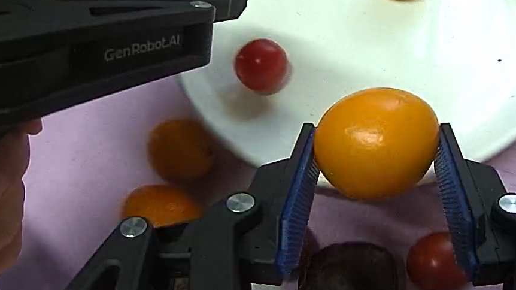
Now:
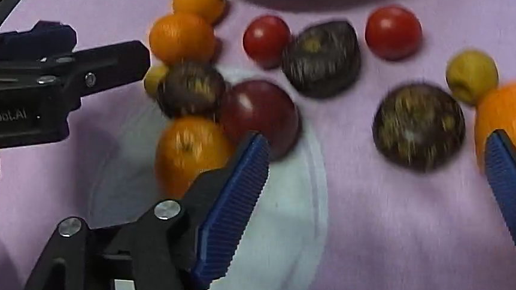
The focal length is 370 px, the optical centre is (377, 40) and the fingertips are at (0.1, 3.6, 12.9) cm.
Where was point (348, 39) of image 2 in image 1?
[386, 269]
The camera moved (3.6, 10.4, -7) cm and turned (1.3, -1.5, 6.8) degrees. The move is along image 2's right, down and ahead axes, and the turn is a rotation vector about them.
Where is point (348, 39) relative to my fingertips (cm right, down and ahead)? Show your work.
In image 1: (386, 269)
Lens distortion: too large to triangulate
Depth ≈ 19.9 cm
Right of the camera = (x − centre x) × depth ÷ focal length = (348 − 377) × 19.9 ÷ 370 = -1.6 cm
Down from the camera = (y − centre y) × depth ÷ focal length = (39 − 40) × 19.9 ÷ 370 = -0.1 cm
Offset = (right, down, depth) − fingertips = (-1.6, -0.1, 19.9) − (0.1, 3.6, 12.9) = (-1.7, -3.7, 7.0) cm
Would closing now pinch that exact spot? no
